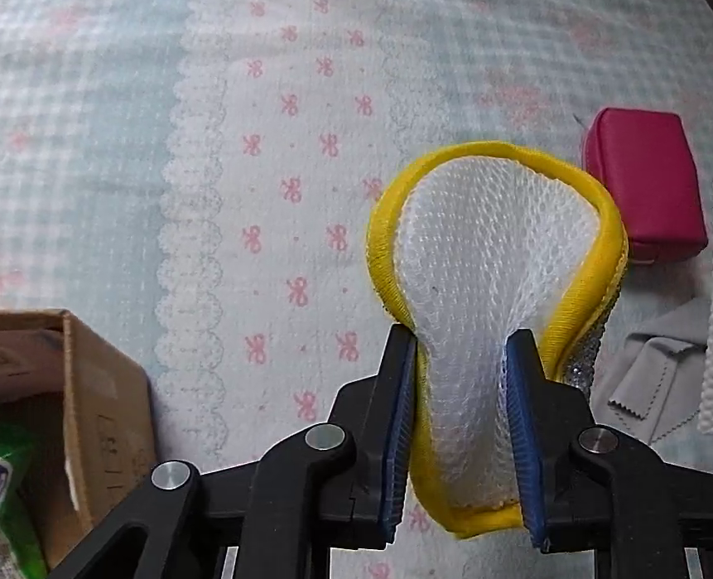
Input: From the camera, how far is the spot at (705, 9)?
Output: 39.0 cm
Input: What's the as-the-crow-flies distance from the spot at (65, 145) to the spot at (121, 181)?
Output: 5.6 cm
Input: Estimate the extra distance from the camera to the spot at (698, 3) compared with the spot at (202, 298).
Output: 12.1 cm
Input: the spot at (65, 145) further than 50 cm from cam
(Y/N)
Output: N
Input: So how far away from us is the spot at (635, 111) in this picture?
Output: 27.6 cm
